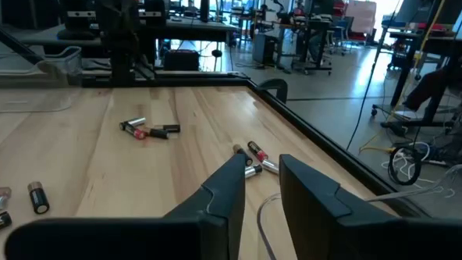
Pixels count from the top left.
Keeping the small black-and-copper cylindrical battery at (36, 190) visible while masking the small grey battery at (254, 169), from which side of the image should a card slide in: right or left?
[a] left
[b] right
b
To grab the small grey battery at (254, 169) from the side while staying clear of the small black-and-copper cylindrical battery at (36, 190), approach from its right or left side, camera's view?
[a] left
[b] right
b
